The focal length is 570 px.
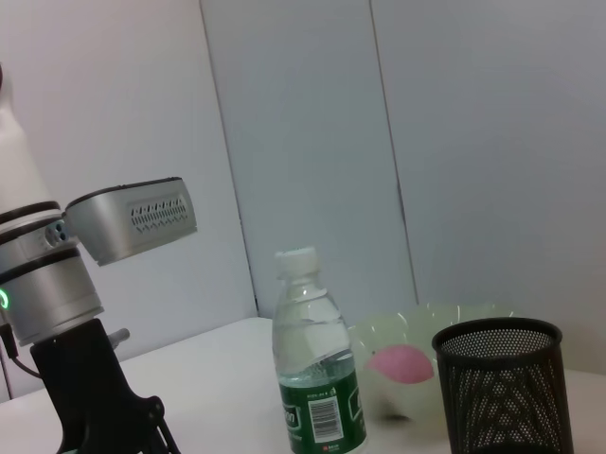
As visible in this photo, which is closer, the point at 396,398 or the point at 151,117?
the point at 396,398

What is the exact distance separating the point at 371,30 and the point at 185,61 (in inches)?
15.62

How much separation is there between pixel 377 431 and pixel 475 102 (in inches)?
13.08

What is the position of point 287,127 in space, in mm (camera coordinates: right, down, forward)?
(-32, -149, 844)

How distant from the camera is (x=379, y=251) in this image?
73.6 centimetres

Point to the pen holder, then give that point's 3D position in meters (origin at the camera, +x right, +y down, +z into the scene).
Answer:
(500, 383), at (0.115, 0.094, 0.349)

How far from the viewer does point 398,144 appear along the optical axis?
2.210ft

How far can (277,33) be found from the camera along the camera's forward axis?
817 mm

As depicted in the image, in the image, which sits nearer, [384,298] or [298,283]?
[298,283]

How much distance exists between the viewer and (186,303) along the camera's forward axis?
95.0 cm

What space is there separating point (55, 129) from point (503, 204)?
0.628m

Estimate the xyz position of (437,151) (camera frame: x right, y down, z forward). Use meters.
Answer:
(0.141, -0.084, 0.630)

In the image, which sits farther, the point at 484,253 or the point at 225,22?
the point at 225,22

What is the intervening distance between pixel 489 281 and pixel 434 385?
0.629 ft

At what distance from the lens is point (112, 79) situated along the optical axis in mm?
883

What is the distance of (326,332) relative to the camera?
1.364 ft

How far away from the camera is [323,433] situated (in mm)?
410

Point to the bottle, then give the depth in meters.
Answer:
[316, 365], 0.410 meters

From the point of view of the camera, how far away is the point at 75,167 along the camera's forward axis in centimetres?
85.1
